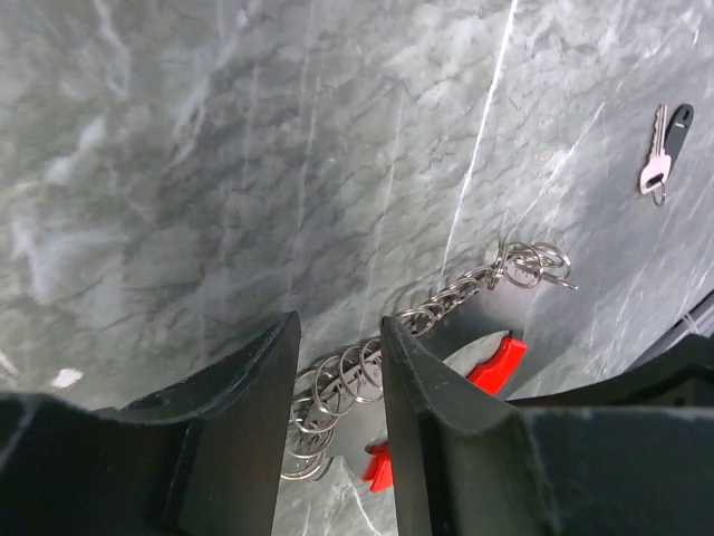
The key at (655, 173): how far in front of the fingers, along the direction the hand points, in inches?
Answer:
About 5.4 in, forward only.
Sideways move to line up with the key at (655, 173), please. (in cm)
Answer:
Best guess: 18.9 cm to the right.
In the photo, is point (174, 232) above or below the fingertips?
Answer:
In the photo, point (174, 232) is above the fingertips.
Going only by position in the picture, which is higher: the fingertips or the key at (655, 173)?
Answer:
The key at (655, 173) is higher in the picture.
